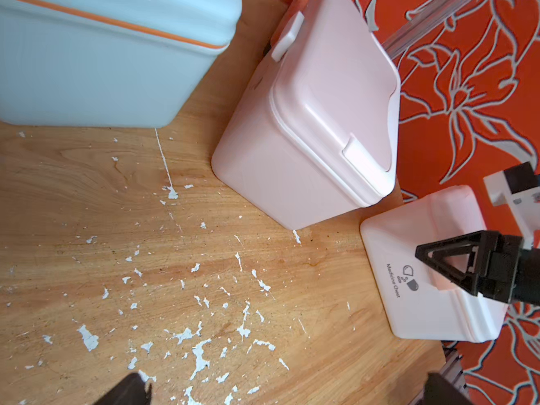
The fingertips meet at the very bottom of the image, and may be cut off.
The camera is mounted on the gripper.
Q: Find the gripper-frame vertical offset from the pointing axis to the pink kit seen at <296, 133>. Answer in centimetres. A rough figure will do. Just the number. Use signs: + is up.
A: 5
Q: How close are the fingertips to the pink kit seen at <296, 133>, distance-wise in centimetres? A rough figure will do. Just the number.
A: 19
